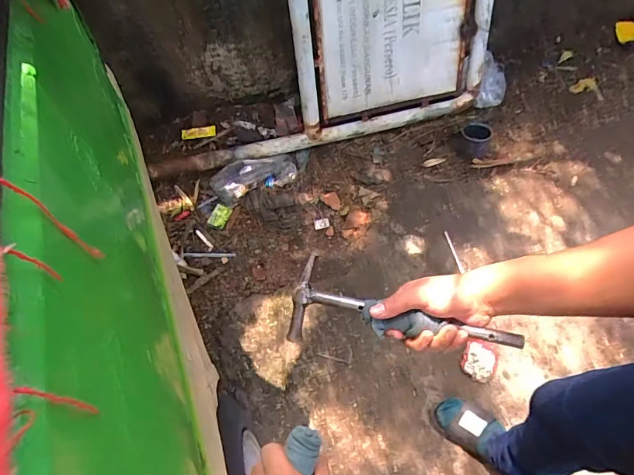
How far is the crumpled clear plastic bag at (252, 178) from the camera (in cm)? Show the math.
Edges: (213, 192), (293, 161)
Actual size across the view ≈ 30.6 cm
Apparent size = √((293 − 213)² + (192 − 161)²) = 86 px
Focal length ≈ 430 px
Distance from the camera = focal length × actual size ÷ apparent size = 430 × 30.6 ÷ 86 = 153.0 cm
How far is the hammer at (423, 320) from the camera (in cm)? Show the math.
Edges: (305, 263), (521, 348)
Actual size across the view ≈ 25.9 cm
Apparent size = √((521 − 305)² + (348 − 263)²) = 232 px
Distance from the camera = focal length × actual size ÷ apparent size = 430 × 25.9 ÷ 232 = 48.0 cm
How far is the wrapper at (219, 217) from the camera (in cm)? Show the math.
Edges: (225, 205), (213, 227)
Actual size across the view ≈ 8.6 cm
Apparent size = √((225 − 213)² + (227 − 205)²) = 25 px
Distance from the camera = focal length × actual size ÷ apparent size = 430 × 8.6 ÷ 25 = 147.9 cm
